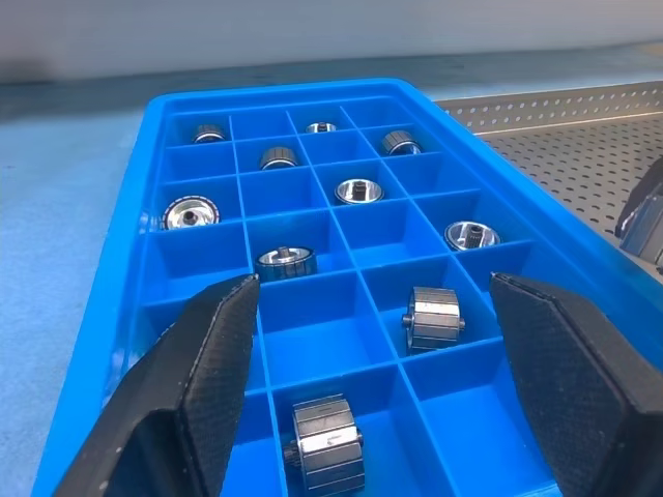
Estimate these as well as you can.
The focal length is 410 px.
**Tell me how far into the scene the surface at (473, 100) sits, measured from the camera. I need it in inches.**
~16.0 in

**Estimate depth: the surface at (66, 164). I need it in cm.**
~37.7 cm

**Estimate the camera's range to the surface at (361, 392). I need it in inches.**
~6.5 in

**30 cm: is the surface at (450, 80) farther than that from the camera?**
yep

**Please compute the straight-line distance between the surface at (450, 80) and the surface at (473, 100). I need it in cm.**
~16.4 cm

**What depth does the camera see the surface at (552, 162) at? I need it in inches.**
~14.9 in

